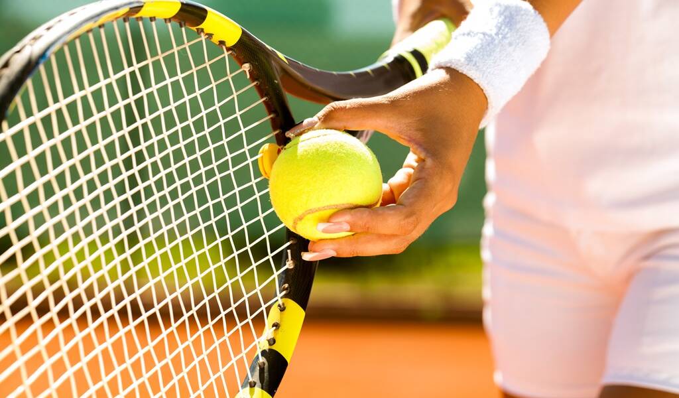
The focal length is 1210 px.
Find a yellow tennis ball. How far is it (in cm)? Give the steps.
Pixel: (323, 180)
Opposite edges: (274, 208), (372, 152)
Span in pixels = sqrt((372 - 274)**2 + (208 - 152)**2) = 113 px
True span ~ 6.7 cm
Depth = focal length * true span / span in pixels = 1210 * 6.7 / 113 = 71.7 cm
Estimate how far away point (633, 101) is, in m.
0.851
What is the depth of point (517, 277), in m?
0.973
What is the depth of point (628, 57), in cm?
85.1
